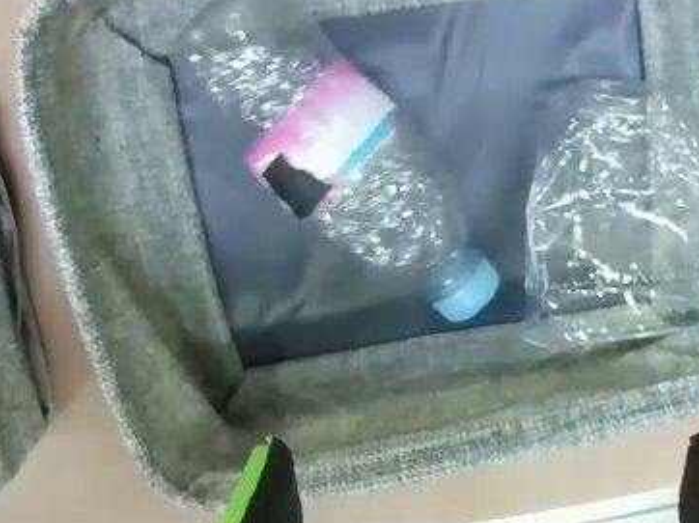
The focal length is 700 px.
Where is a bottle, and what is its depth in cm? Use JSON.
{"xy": [333, 155], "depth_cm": 26.0}
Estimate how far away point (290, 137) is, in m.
0.254
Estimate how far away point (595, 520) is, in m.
0.585
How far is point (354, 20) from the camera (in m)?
0.289
